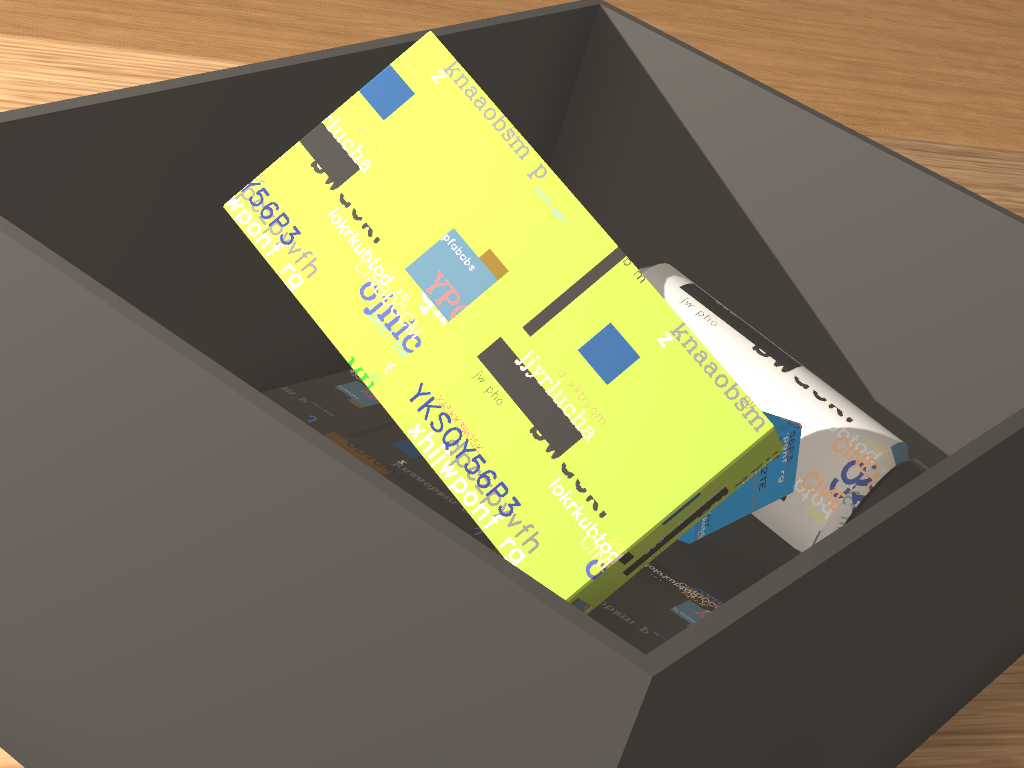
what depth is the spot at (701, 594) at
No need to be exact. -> Approximately 74 centimetres
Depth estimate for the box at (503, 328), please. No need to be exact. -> Approximately 68 centimetres
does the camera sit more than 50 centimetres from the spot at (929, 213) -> Yes
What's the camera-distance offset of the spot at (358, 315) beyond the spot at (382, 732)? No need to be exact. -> Approximately 13 centimetres
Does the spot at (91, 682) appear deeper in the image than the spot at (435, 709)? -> Yes
